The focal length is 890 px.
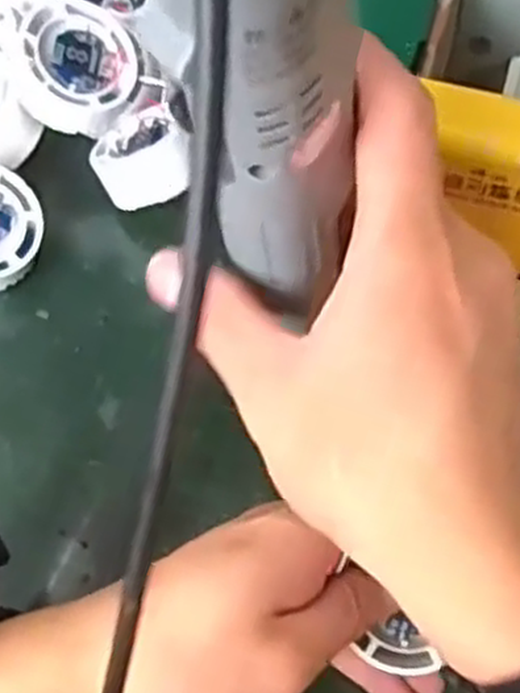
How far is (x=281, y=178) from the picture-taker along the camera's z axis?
22.0 centimetres

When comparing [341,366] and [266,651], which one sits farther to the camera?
[266,651]

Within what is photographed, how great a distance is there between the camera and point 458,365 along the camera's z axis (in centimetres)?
21.6

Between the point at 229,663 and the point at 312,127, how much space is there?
15.2 cm

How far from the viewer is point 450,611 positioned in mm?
216

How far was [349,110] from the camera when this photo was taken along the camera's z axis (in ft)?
0.746

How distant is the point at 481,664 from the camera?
0.213 m

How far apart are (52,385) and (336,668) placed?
181mm

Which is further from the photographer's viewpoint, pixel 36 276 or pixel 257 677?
pixel 36 276

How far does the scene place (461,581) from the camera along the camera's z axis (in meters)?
0.214

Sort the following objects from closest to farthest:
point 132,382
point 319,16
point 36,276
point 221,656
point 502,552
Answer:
point 319,16 → point 502,552 → point 221,656 → point 132,382 → point 36,276

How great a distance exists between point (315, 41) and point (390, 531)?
0.375 feet

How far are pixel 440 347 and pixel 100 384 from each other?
0.728 ft

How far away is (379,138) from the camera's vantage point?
0.224 metres

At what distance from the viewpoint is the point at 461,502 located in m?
0.213

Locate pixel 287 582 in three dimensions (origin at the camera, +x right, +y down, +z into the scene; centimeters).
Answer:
(0.9, 7.3, 26.7)

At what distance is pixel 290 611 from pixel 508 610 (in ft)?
0.264

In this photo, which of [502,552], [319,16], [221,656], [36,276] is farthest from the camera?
[36,276]

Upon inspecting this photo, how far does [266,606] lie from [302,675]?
28 mm

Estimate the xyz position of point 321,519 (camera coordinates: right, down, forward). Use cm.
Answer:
(1.6, 4.5, 22.9)

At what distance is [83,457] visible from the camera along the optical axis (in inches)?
14.87

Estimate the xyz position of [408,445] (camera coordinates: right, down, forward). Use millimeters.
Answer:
(37, 25, 216)

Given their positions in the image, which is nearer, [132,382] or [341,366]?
[341,366]
